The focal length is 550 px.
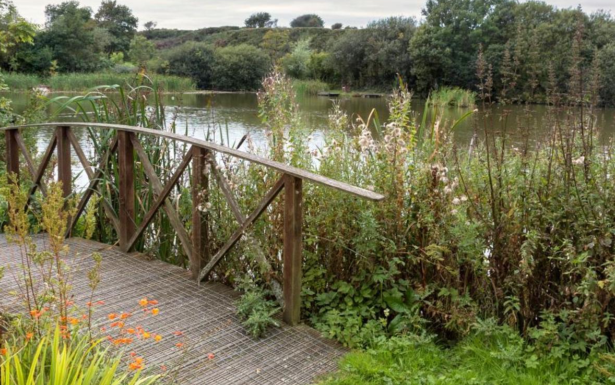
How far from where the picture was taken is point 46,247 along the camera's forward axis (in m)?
4.91

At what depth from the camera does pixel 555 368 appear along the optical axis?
2965mm

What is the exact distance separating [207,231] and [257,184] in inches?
22.6

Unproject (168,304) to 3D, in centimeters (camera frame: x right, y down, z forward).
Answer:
(-95, 76, 386)

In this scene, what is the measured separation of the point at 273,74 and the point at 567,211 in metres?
2.79

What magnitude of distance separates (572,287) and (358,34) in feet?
110

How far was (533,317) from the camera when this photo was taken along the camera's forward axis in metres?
3.38

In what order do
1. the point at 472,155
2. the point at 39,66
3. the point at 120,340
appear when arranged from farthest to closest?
the point at 39,66 → the point at 472,155 → the point at 120,340

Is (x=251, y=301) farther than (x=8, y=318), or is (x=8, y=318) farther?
(x=251, y=301)

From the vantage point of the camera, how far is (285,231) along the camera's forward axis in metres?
3.50

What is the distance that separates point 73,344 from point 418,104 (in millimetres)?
26646

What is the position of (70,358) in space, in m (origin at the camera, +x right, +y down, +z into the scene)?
(-0.87, 0.60, 2.06)

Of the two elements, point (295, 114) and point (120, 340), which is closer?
point (120, 340)

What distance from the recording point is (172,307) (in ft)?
12.6

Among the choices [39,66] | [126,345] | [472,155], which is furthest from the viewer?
[39,66]

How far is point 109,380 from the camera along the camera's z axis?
78.1 inches

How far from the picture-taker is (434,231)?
3.55 m

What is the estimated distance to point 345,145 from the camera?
442cm

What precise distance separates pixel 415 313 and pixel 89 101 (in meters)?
3.86

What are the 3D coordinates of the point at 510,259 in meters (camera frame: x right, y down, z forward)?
(1.24, 0.40, 3.41)

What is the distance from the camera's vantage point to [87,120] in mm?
5523

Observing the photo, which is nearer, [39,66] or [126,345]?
[126,345]

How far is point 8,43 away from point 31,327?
1241 cm
